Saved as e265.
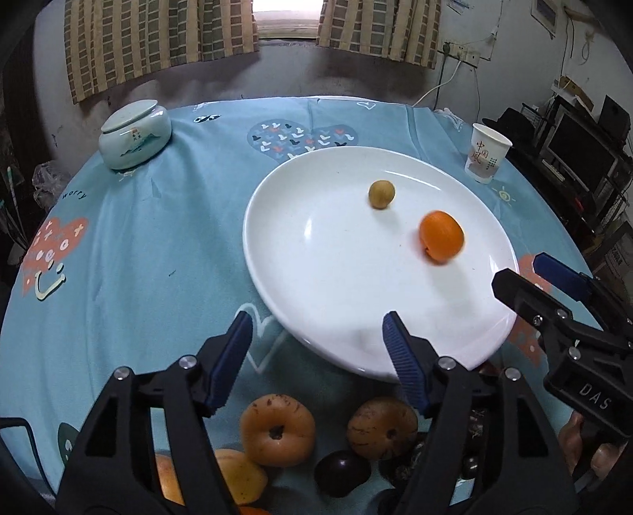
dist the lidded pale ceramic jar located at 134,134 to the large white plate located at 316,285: 339 mm
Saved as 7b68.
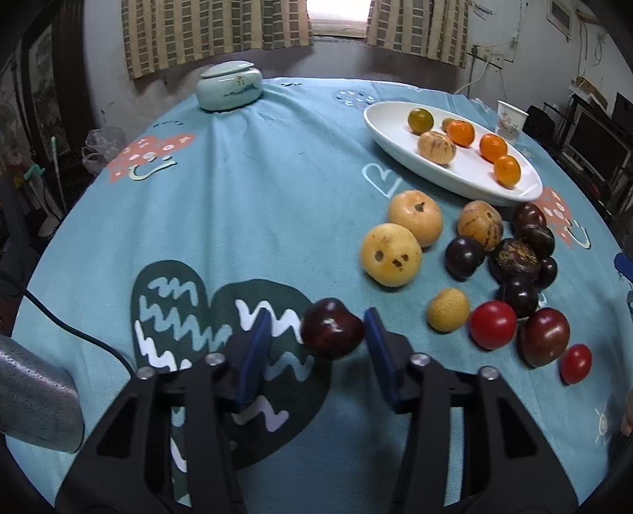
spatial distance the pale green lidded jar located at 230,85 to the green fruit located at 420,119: 327 mm
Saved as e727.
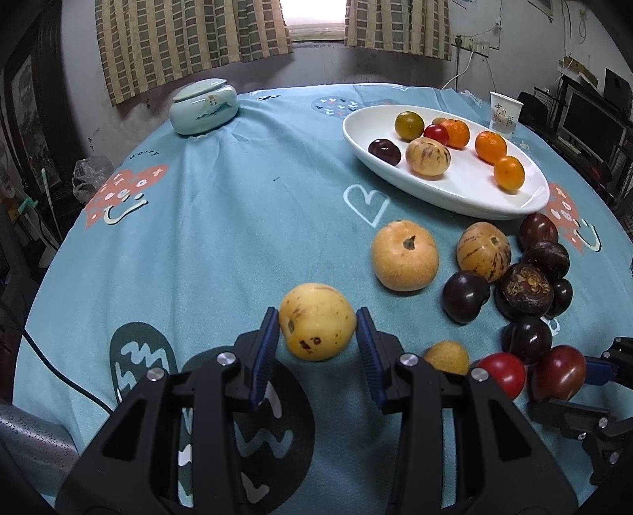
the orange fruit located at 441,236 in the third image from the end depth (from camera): 182 mm
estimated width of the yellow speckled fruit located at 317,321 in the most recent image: 35 mm
